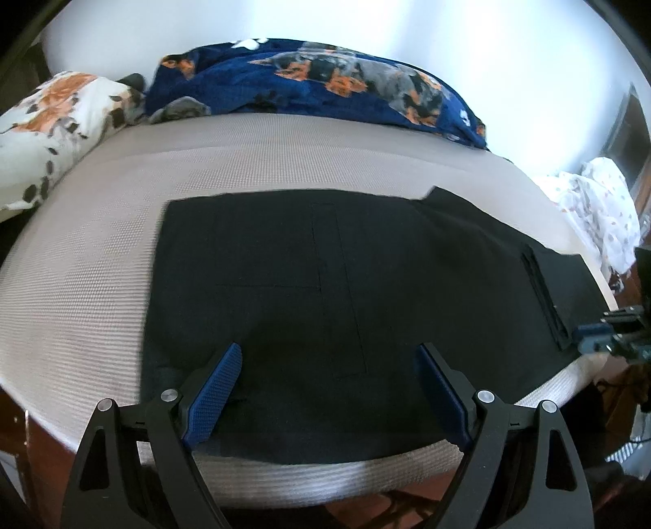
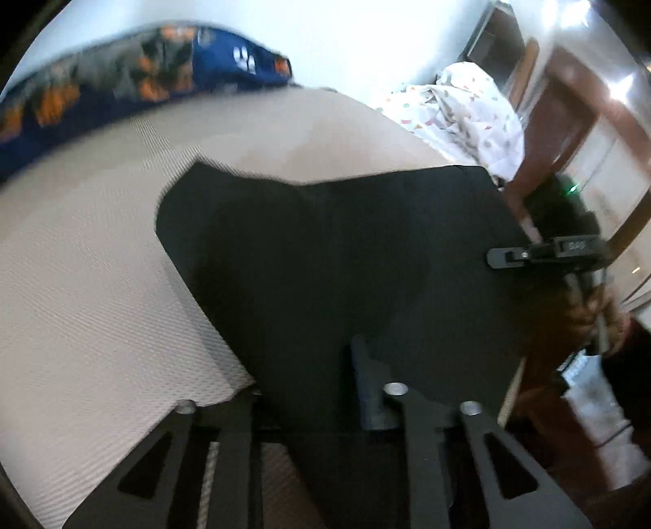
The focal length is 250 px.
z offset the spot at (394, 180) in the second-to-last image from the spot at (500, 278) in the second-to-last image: 10.7 cm
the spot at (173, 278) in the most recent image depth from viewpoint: 14.8 cm
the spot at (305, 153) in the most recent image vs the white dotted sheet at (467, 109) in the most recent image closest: the spot at (305, 153) in the most recent image
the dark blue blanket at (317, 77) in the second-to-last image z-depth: 37.6 cm
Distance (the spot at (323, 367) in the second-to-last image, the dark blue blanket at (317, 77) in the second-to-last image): 50.1 cm
